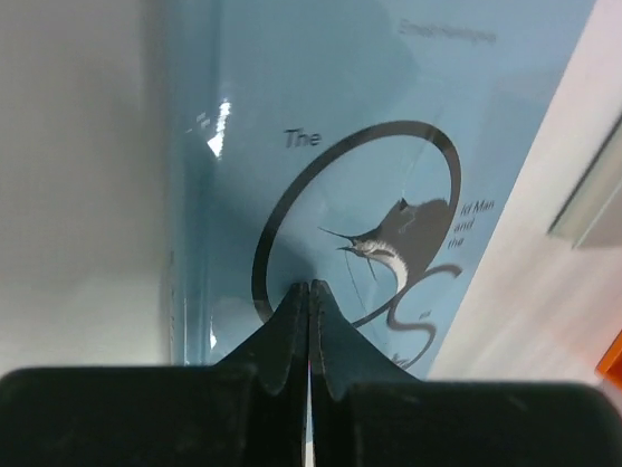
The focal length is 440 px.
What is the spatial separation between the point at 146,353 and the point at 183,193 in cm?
5.9

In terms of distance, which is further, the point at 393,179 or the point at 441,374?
the point at 441,374

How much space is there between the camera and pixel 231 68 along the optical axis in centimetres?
10.5

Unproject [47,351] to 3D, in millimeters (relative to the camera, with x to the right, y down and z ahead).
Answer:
(-74, 33, 120)

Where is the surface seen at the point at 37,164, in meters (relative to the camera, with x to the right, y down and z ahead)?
(-0.060, -0.015, 0.094)

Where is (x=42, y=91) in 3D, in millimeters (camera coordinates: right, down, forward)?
(-55, -29, 87)

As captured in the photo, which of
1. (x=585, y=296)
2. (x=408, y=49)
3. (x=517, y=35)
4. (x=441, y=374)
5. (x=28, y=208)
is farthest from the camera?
(x=585, y=296)

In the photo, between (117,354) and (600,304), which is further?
(600,304)

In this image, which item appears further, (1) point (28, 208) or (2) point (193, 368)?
(1) point (28, 208)

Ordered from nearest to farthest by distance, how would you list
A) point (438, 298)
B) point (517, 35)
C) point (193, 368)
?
point (193, 368), point (517, 35), point (438, 298)

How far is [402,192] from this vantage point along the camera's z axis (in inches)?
6.51

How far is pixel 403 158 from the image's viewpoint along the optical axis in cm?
15.6

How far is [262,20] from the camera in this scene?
0.103m

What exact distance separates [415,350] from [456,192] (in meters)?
0.105

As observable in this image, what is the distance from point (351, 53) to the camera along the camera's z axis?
121 mm

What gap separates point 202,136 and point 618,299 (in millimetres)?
532

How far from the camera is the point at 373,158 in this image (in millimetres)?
147

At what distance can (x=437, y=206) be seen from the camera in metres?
0.183

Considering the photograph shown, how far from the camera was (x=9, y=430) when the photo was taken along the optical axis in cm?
3.1

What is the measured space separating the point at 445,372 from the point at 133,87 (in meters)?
0.279

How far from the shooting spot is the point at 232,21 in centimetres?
9.9

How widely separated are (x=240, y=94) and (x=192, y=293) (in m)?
0.063

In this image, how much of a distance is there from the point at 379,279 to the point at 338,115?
3.29 inches
